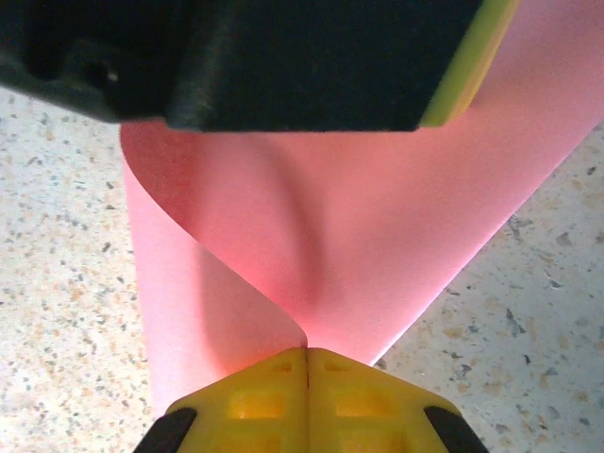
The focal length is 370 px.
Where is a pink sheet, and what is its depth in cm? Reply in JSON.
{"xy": [332, 235], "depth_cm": 9.0}
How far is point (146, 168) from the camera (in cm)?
10.8
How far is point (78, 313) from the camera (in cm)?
13.8
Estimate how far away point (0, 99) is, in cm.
14.4
